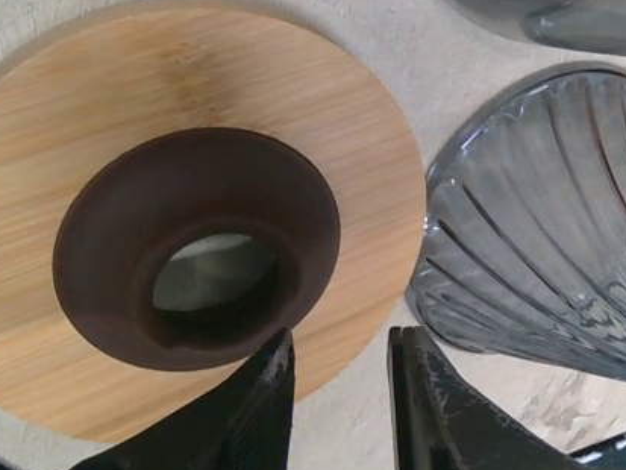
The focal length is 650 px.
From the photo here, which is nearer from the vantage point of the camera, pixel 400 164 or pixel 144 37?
pixel 144 37

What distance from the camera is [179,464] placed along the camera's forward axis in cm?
8.0

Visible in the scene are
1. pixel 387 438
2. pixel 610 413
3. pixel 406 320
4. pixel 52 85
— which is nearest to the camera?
pixel 52 85

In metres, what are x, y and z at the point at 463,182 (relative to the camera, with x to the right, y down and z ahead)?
(0.044, -0.015, 0.187)

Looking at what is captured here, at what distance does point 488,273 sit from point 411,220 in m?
0.04

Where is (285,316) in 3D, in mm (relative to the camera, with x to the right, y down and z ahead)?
(-7, 22, 177)

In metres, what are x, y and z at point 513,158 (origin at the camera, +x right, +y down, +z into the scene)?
(0.059, -0.022, 0.185)

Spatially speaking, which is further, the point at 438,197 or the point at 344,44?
the point at 438,197

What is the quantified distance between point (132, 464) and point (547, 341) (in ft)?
0.48

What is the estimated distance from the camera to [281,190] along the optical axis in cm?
15.5

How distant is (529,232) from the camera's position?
19.5 centimetres

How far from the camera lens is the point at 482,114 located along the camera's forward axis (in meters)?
0.18

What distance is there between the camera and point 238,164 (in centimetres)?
14.8

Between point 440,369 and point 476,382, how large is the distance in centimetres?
13.5

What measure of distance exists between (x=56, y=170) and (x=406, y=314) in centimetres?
11.8

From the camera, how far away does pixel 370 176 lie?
16.7cm

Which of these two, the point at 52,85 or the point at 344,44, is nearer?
the point at 52,85

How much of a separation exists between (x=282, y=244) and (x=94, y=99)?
5.2 cm

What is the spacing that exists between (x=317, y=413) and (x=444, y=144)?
101 mm

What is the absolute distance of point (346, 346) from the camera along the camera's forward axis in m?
0.19

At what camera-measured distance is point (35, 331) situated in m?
0.16

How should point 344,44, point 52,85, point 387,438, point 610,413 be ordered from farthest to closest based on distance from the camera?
point 610,413, point 387,438, point 344,44, point 52,85

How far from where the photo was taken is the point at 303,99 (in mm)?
150
